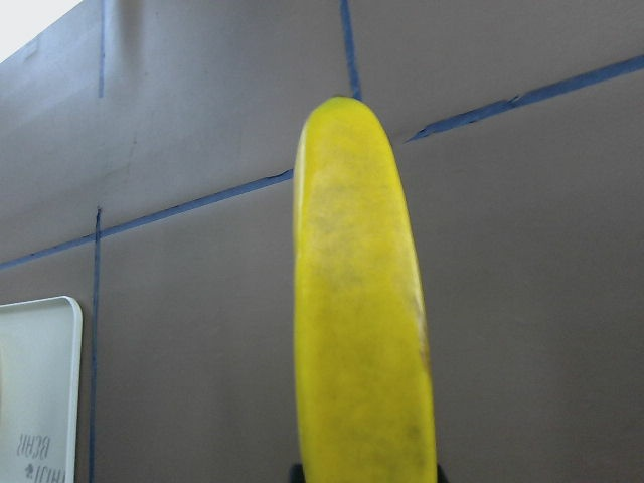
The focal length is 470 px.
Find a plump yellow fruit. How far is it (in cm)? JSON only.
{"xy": [363, 379], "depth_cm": 10.9}
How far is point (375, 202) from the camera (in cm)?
12.7
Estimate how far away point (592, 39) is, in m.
0.321
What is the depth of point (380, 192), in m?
0.130
